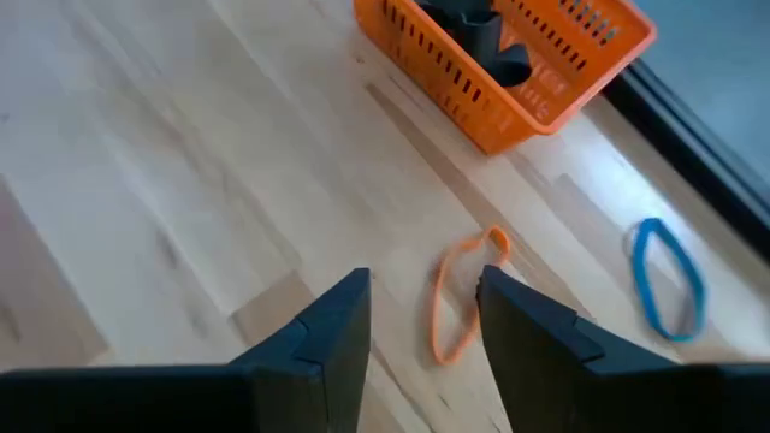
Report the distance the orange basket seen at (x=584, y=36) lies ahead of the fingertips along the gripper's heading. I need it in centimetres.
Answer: 17.0 cm
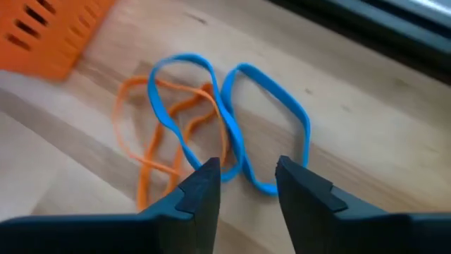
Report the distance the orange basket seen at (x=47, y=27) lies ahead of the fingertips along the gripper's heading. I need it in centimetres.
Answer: 2.4 cm
